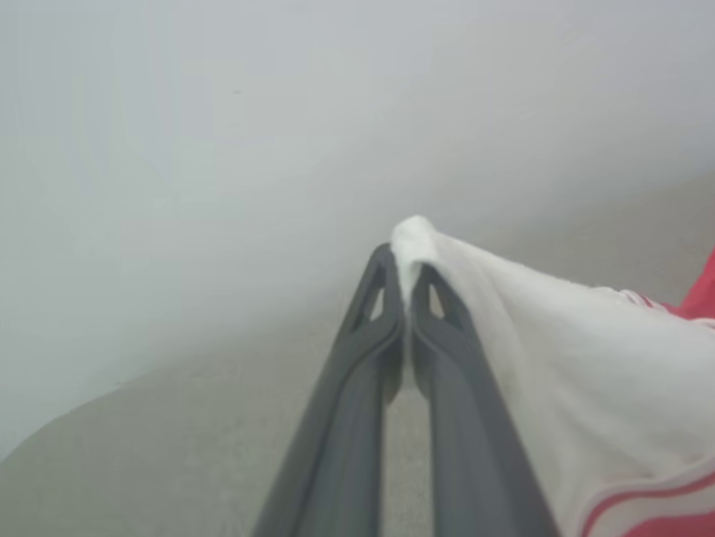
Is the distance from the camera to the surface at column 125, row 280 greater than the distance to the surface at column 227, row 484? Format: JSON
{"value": true}
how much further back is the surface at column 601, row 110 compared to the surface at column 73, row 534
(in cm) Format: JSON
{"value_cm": 19.7}
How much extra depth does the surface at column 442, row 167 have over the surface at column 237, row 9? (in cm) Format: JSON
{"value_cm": 10.3}
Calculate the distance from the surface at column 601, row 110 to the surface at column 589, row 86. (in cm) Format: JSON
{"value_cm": 3.7}
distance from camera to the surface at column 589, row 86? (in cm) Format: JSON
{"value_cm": 53.2}
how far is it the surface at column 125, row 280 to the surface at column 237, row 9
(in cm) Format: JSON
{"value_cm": 36.0}
